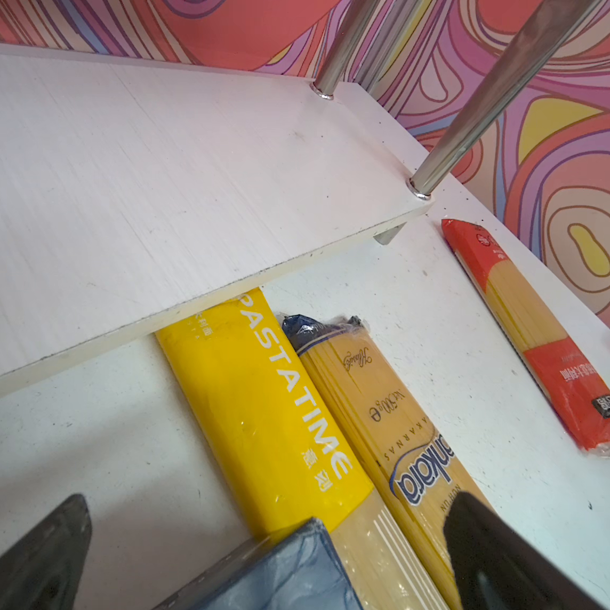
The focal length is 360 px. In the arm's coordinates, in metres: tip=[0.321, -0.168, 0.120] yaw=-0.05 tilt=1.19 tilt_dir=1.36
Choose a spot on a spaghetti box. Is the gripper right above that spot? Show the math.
Spaghetti box: at (271, 592)
Spot straight below the gripper: (211, 550)
Offset right in the picture ≈ 0.018 m
Offset up in the picture ≈ -0.011 m
Picture right, in the arm's axes = (cos(yaw), sin(yaw)) = (cos(-0.05), sin(-0.05)) = (0.999, -0.050)
Picture up, in the arm's axes = (-sin(yaw), cos(yaw)) = (0.050, 0.999)
Move = offset right * picture right + offset up * picture up = 0.018 * (0.999, -0.050) + (-0.011) * (0.050, 0.999) = (0.017, -0.012) m
Goal = tip + move = (0.321, -0.168) + (0.017, -0.012) = (0.338, -0.180) m
Length of the move = sqrt(0.017^2 + (-0.012)^2) = 0.021 m
Lined up (within 0.02 m)? 0.021 >= 0.02, so no
